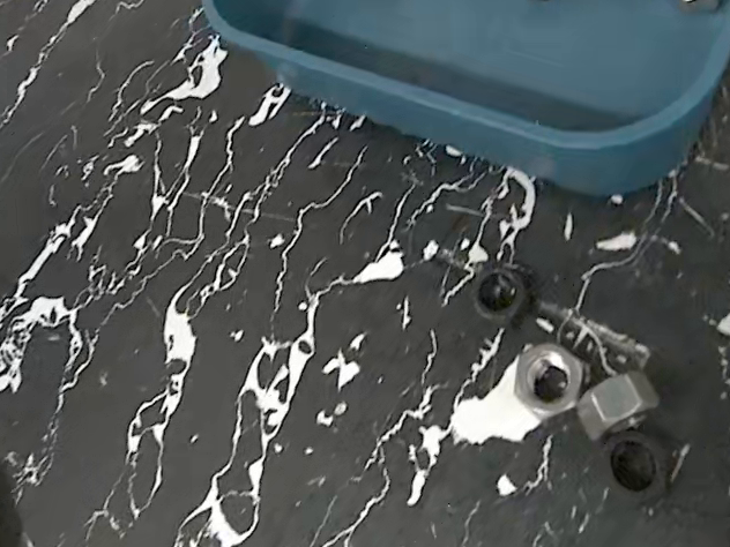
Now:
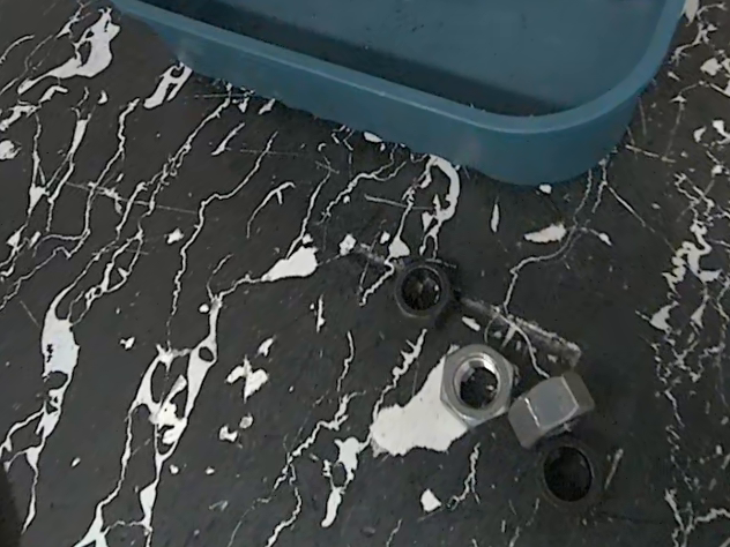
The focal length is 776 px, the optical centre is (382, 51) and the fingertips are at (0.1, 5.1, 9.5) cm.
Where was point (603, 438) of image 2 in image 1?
[669, 434]
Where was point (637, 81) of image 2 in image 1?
[697, 95]
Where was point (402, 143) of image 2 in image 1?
[481, 156]
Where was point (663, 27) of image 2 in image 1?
[722, 42]
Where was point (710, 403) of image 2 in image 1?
out of view
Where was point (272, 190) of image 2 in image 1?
[362, 200]
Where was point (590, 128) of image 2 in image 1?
[653, 142]
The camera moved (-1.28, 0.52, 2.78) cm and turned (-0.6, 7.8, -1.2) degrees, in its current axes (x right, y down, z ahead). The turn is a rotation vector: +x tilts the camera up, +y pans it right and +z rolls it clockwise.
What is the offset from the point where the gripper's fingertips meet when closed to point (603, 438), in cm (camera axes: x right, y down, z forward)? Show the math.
Match in image 1: (669, 434)
Lens distortion: small
With the camera's turn undone = (669, 434) rotated by (0.6, -7.8, 1.2) degrees = (545, 414)
Parallax in x = 545 − 603 = -58 px
Pixels from centre = 545 − 382 = 163 px
Depth = (focal length × move right − pixels from centre × move ahead) / parallax = (776 × (-1.28) − 163 × 2.78) / (-58) = (-993.28 − 453.14) / (-58) = -1446.42 / (-58) = 24.9 cm
Right of the camera ≈ 7.2 cm
Down from the camera ≈ 11.7 cm
Offset = (right, down, depth) − fingertips = (7.2, 11.7, 24.9) − (0.1, 5.1, 9.5) = (7.1, 6.6, 15.4) cm
Between the fingers? no
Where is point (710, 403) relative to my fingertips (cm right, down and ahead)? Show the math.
Match in image 1: out of view, so can't triangulate
Depth by eye ≈ 25.4 cm
Right of the camera ≈ 10.8 cm
Down from the camera ≈ 10.8 cm
Offset = (right, down, depth) − fingertips = (10.8, 10.8, 25.4) − (0.1, 5.1, 9.5) = (10.7, 5.7, 15.9) cm
Between the fingers? no
